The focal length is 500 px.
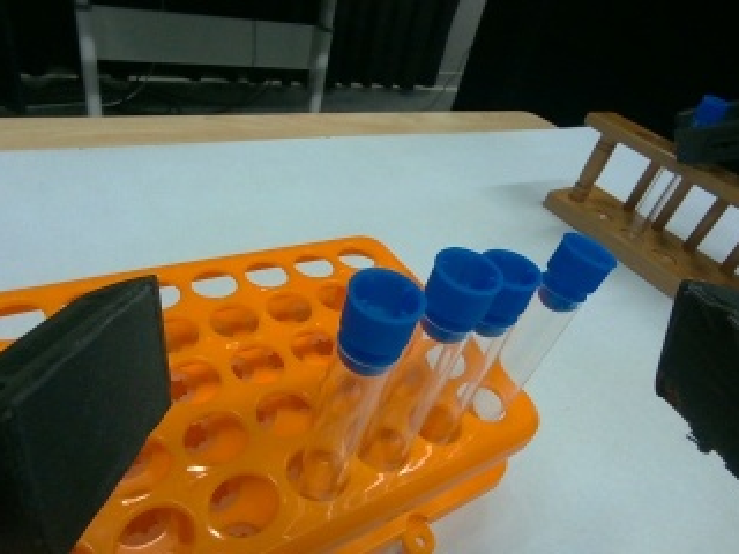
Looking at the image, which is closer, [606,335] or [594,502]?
[594,502]

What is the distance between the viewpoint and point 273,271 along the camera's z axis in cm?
24.0

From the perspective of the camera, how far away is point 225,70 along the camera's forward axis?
2.10 meters

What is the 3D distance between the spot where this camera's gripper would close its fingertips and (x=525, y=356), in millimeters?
65

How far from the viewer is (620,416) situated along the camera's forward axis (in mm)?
259

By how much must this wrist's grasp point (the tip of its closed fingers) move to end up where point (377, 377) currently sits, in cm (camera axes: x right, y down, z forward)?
(-0.7, 1.4, -0.5)

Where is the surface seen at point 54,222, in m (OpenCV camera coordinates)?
(-0.178, -0.031, 0.280)

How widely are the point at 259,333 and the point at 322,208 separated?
0.611 ft

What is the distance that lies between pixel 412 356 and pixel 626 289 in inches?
11.49

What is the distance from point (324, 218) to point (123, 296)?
0.28m

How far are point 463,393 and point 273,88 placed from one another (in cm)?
228.7

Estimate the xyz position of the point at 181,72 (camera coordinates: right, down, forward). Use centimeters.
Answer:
(-76.2, -82.8, 201.6)

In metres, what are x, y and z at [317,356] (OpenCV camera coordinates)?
(-0.020, 0.030, 0.190)

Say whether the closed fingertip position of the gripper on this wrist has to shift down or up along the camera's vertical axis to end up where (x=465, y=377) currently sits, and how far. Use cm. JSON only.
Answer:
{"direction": "down", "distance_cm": 2.1}

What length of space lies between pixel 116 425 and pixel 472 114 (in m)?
0.66

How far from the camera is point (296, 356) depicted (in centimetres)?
18.5

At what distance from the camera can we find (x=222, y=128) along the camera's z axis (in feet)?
1.53

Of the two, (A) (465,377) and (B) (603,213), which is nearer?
(A) (465,377)

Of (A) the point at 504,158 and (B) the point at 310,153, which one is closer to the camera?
(B) the point at 310,153

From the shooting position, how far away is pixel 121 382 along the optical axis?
72mm

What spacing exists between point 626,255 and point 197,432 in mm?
349

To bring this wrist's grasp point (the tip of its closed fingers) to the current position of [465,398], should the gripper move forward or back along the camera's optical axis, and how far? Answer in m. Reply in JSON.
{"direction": "forward", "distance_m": 0.037}

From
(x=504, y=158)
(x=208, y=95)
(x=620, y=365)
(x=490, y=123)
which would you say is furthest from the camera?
(x=208, y=95)

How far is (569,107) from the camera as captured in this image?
126.0 cm

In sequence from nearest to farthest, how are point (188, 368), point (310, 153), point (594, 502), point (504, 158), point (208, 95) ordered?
point (188, 368) → point (594, 502) → point (310, 153) → point (504, 158) → point (208, 95)

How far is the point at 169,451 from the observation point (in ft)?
0.46

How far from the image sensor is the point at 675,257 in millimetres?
385
